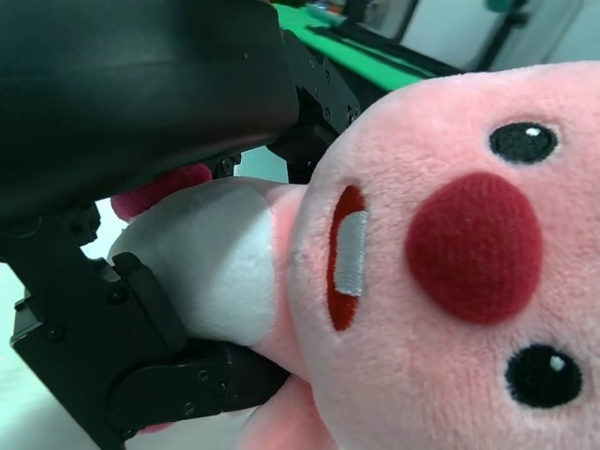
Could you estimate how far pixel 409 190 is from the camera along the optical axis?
6.9 cm

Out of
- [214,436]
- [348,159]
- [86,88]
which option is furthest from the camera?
[214,436]

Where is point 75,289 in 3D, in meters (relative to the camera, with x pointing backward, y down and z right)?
(-0.074, 0.013, -0.046)

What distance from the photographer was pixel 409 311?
0.219 feet

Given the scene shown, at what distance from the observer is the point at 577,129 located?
0.201 feet

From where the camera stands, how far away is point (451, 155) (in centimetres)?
6.8

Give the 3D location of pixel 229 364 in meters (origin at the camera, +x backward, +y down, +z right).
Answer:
(-0.091, 0.034, -0.019)

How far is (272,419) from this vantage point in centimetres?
9.6

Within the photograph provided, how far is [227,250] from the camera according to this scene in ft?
0.291

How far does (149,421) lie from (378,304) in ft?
0.196

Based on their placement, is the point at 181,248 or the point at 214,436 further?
the point at 214,436

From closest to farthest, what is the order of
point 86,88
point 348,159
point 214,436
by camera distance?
1. point 86,88
2. point 348,159
3. point 214,436

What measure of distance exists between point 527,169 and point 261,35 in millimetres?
60

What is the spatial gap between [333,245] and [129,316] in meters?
0.047

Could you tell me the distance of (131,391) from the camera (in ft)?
0.268

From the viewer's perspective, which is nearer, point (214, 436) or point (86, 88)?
point (86, 88)

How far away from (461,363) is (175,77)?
7.0cm

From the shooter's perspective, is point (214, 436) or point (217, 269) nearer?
point (217, 269)

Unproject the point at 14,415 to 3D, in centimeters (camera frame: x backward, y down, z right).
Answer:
(-16.2, 8.4, -12.8)

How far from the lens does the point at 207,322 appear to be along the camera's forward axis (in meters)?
0.090

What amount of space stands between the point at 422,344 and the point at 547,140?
0.041 m

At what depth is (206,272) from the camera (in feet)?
0.290

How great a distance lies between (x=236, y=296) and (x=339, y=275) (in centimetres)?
2.7
